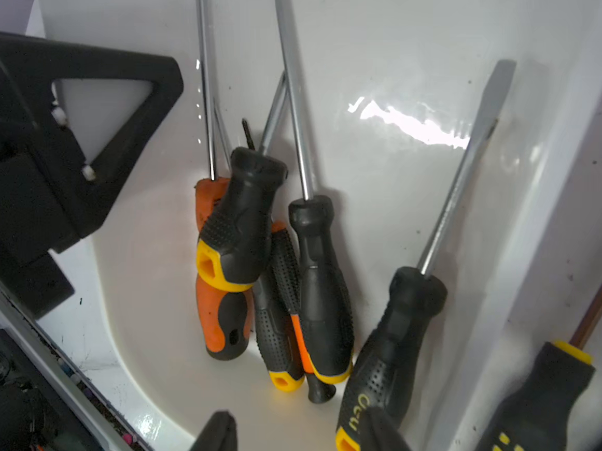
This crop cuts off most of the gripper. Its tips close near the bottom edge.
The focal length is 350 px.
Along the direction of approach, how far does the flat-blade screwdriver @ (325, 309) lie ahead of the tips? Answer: Around 0.065 metres.
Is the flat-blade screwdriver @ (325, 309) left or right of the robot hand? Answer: Right.
